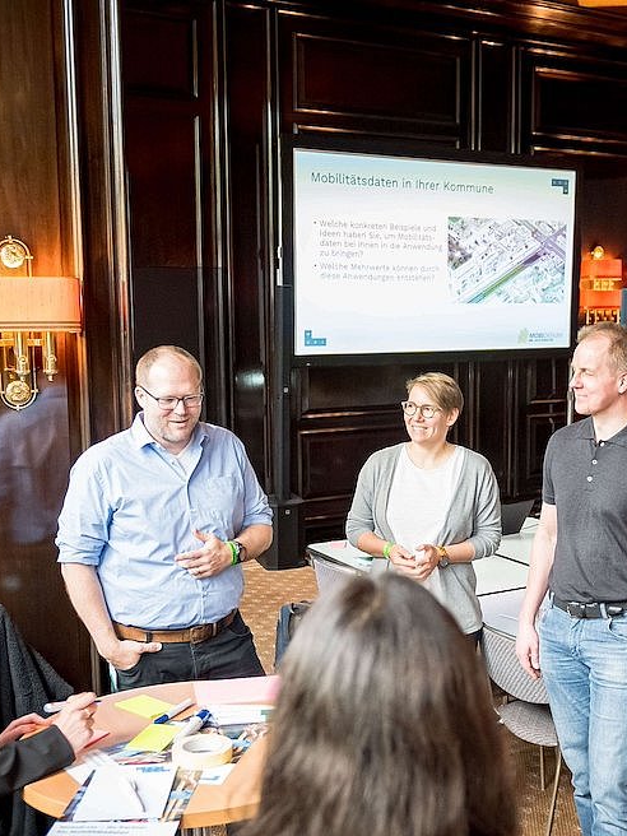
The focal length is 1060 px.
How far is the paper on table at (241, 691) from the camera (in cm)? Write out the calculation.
Endpoints: (193, 692), (278, 689)
True span: about 22.1 cm
Span in pixels = sqrt((278 - 193)^2 + (692 - 689)^2) = 85 px
Distance from the camera = focal length * true span / span in pixels = 1060 * 22.1 / 85 = 275.6 cm
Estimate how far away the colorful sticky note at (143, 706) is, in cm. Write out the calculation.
Endpoints: (114, 704), (173, 707)
True span: about 14.6 cm
Span in pixels = sqrt((173 - 114)^2 + (707 - 704)^2) = 59 px
Distance from the camera = focal length * true span / span in pixels = 1060 * 14.6 / 59 = 262.3 cm
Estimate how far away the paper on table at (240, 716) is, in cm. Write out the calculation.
Endpoints: (210, 717), (270, 714)
True span: about 14.6 cm
Span in pixels = sqrt((270 - 210)^2 + (717 - 714)^2) = 60 px
Distance from the camera = focal length * true span / span in pixels = 1060 * 14.6 / 60 = 257.9 cm
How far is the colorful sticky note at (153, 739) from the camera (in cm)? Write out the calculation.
Endpoints: (124, 750), (183, 725)
True span: about 14.6 cm
Span in pixels = sqrt((183 - 124)^2 + (750 - 725)^2) = 64 px
Distance from the camera = focal length * true span / span in pixels = 1060 * 14.6 / 64 = 241.8 cm
